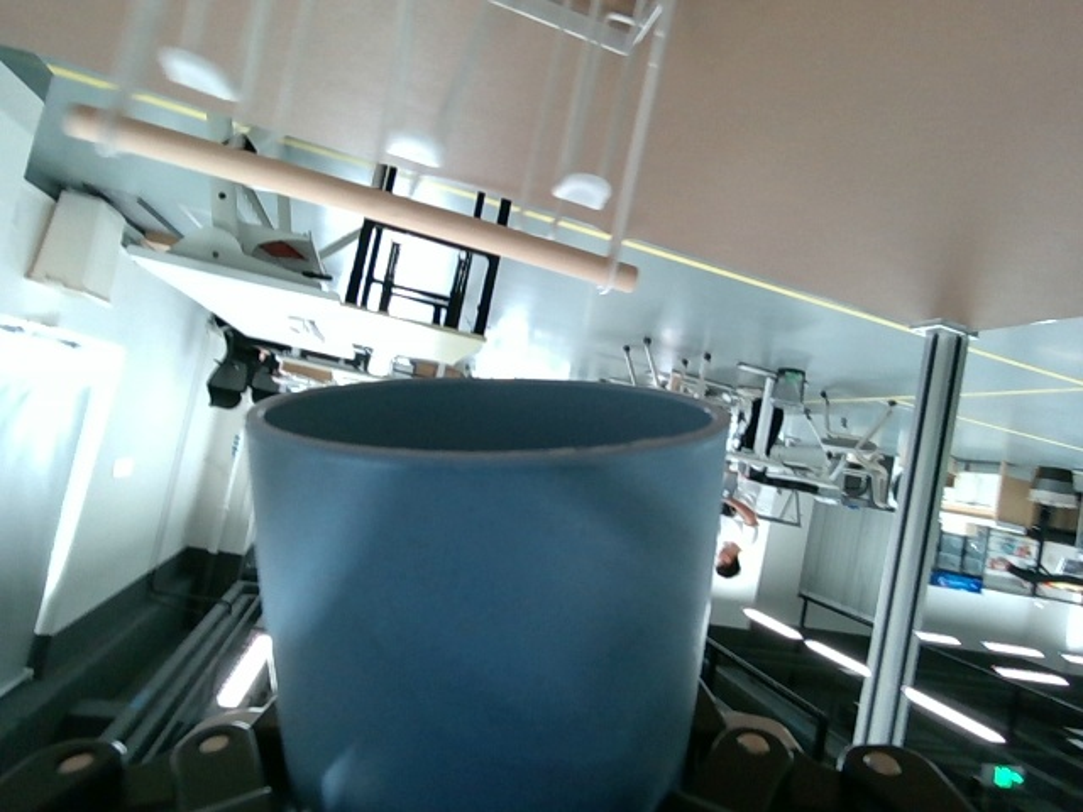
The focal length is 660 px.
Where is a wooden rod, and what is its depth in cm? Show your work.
Position in the image: (129, 136)
Edge pixels: (67, 118), (609, 271)
Apparent size = sqrt((609 - 67)^2 + (271 - 118)^2) = 563 px
Physical size: about 23.4 cm
Distance = focal length * physical size / apparent size = 660 * 23.4 / 563 = 27.4 cm
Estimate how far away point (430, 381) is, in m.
0.137
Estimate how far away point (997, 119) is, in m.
0.398
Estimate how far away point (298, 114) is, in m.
0.577
